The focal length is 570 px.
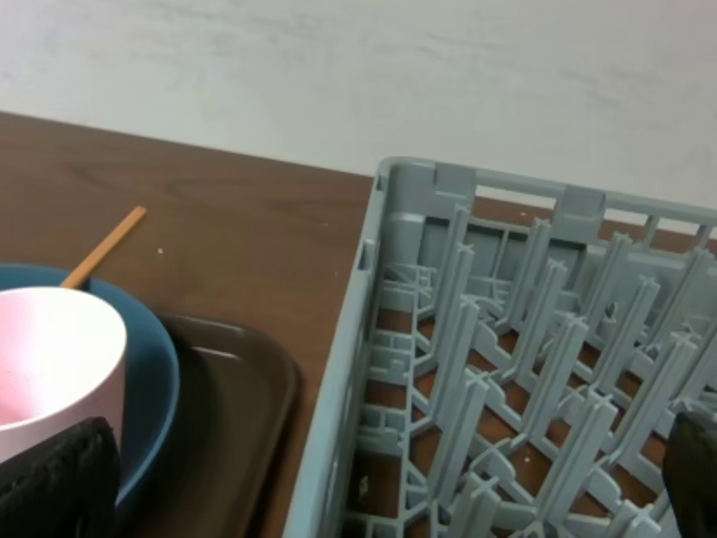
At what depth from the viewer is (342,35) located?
524 millimetres

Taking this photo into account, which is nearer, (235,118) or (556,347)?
(556,347)

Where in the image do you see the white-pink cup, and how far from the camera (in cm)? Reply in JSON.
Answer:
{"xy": [2, 380], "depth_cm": 24.3}

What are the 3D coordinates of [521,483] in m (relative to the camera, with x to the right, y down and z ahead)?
(0.084, 0.110, 0.286)

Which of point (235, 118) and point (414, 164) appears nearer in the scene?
point (414, 164)

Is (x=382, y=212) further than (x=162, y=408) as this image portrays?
Yes

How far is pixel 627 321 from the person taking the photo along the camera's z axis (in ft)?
1.067

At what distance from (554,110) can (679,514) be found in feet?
1.616

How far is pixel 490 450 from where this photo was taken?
0.276m

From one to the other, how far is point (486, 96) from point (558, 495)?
38.6cm

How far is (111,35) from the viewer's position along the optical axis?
1.841 feet

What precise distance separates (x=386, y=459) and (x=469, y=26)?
1.283ft

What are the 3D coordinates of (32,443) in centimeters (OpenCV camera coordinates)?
(-11.5, 6.2, 20.3)

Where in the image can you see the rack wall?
(368, 347)

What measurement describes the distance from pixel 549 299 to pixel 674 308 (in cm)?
8.0

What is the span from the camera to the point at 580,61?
500mm

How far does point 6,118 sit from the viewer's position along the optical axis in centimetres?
60.5

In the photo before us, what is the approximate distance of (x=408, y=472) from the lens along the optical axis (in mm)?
273

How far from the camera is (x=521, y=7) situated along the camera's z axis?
48.6 centimetres
